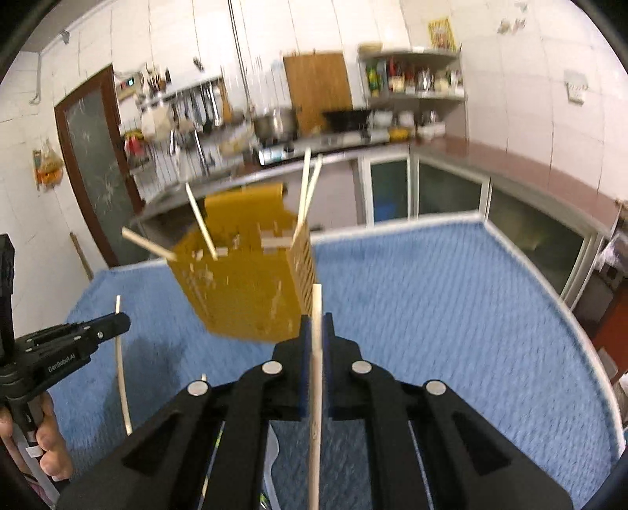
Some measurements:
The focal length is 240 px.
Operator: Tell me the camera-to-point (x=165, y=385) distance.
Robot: Roughly 233 millimeters.
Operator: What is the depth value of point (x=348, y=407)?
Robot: Roughly 62 millimeters.
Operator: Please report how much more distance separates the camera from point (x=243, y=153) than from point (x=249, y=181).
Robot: Roughly 404 millimeters.
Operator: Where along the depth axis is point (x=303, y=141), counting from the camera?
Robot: Roughly 1097 millimeters.
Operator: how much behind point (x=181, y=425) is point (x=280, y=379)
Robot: Roughly 26 millimeters.
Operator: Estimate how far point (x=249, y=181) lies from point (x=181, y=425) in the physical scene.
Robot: Roughly 1103 millimeters.
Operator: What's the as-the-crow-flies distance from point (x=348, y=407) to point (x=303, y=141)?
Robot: Roughly 1206 millimeters.
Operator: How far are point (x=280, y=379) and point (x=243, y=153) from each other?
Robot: Roughly 1618 millimeters.
